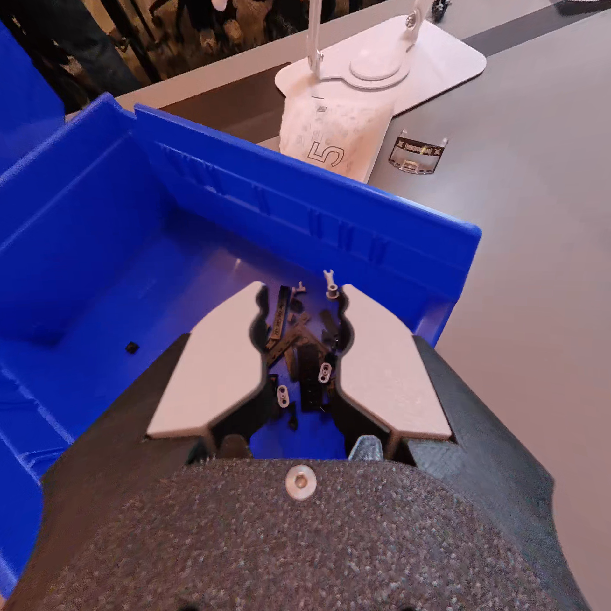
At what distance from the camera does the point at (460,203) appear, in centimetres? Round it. 24 cm
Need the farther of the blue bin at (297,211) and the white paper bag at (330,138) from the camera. the white paper bag
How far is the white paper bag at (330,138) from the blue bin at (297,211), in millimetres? 163 mm
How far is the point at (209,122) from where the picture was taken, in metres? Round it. 0.33 m
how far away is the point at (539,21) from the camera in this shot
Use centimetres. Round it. 33 cm
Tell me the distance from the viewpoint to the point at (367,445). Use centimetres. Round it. 6 cm
